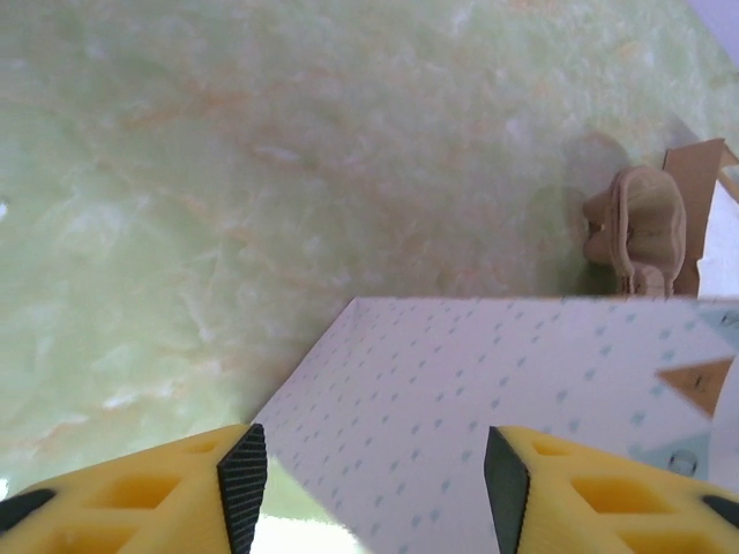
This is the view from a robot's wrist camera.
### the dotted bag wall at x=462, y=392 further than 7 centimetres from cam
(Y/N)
Y

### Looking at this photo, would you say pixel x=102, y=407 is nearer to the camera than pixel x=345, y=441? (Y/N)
N

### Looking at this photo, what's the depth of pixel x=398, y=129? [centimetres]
33.5

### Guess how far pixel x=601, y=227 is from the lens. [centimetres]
42.5

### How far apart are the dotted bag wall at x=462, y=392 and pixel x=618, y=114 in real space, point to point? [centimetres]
43.8

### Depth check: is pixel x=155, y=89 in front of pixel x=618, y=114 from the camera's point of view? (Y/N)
Y

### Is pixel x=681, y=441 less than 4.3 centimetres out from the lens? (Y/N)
N

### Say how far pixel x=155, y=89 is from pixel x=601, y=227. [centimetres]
38.5

